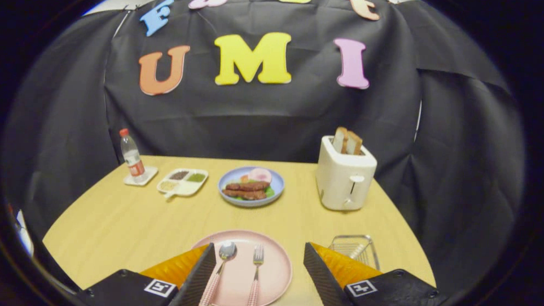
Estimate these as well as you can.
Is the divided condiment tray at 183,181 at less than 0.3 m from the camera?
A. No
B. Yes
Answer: A
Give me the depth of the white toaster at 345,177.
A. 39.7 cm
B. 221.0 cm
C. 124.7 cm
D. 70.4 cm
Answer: A
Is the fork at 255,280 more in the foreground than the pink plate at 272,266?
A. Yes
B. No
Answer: A
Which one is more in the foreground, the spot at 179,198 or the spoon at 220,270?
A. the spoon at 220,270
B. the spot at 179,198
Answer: A
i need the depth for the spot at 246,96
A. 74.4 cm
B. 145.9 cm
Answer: A
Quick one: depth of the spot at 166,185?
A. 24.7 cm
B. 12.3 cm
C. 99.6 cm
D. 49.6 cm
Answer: D
